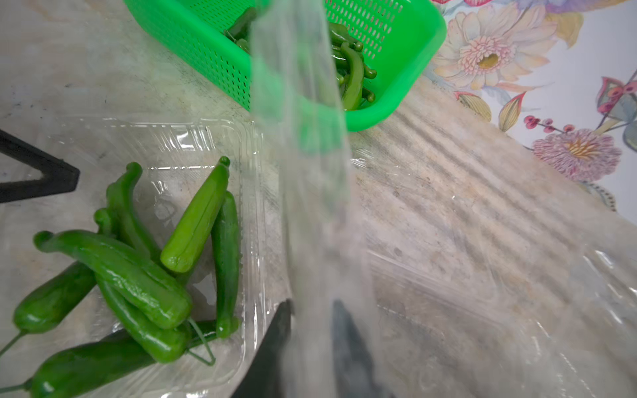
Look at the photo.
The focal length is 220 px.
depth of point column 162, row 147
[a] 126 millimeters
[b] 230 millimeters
b

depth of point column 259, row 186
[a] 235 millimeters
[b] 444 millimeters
a

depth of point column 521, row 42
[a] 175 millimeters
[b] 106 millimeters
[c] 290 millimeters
c

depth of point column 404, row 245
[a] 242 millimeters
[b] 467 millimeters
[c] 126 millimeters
a

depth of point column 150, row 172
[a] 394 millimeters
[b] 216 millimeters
b

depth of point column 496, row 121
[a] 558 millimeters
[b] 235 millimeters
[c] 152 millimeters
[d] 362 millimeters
d

